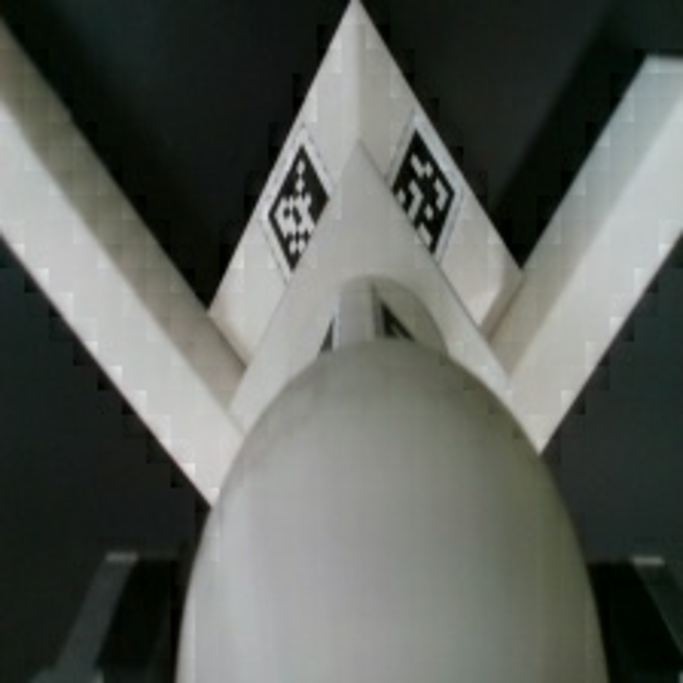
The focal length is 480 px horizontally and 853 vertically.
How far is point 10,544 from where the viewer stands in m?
0.214

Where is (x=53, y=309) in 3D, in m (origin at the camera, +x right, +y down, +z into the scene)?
(-0.118, -0.006, 0.195)

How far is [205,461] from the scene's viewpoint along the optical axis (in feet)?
0.565

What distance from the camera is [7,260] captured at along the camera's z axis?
0.191 m

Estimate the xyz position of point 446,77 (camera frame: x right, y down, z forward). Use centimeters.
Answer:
(3.7, -5.3, 17.6)

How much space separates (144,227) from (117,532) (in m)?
0.081

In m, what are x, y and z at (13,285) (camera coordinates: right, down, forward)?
(-0.133, -0.011, 0.193)

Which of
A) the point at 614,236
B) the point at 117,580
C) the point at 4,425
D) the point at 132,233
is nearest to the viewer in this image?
the point at 117,580

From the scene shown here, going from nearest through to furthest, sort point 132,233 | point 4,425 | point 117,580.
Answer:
point 117,580 → point 132,233 → point 4,425

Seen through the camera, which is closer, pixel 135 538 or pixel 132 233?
pixel 132 233

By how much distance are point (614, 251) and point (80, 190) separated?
176mm

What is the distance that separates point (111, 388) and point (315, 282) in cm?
11.9

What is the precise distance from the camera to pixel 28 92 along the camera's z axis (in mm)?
167

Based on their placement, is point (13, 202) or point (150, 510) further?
point (150, 510)

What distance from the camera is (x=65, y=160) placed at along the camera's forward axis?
0.165 m

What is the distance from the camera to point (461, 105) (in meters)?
0.178

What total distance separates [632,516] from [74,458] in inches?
9.44

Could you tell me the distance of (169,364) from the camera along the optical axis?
166mm

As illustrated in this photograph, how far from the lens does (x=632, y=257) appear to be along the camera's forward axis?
154 millimetres

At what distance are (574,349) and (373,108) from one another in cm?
8.1

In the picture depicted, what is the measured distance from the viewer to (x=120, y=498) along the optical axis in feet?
0.689

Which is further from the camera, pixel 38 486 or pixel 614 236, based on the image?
pixel 38 486

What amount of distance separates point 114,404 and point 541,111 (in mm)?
182
